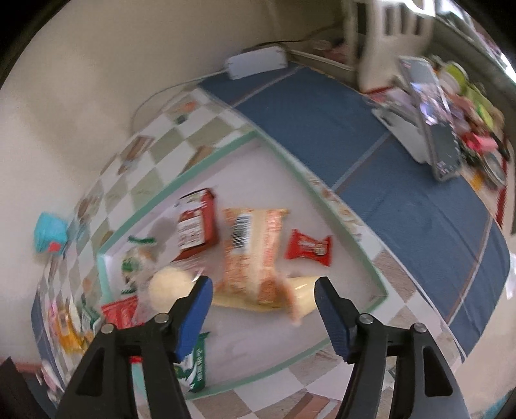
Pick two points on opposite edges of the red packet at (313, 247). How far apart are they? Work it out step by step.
Physical size ≈ 4.0 cm
Edge pixels: (288, 243), (330, 251)
Size in the image = √((330 - 288)² + (251 - 243)²) = 43 px
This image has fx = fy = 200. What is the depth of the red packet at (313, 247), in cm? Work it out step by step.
Distance from the camera = focal length · physical size / size in the image = 200 · 4.0 / 43 = 18.6 cm
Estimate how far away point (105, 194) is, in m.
0.305
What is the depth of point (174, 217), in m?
0.239
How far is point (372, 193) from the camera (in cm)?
19.7
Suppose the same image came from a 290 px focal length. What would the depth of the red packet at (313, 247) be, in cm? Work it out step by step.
Distance from the camera = focal length · physical size / size in the image = 290 · 4.0 / 43 = 27.0 cm
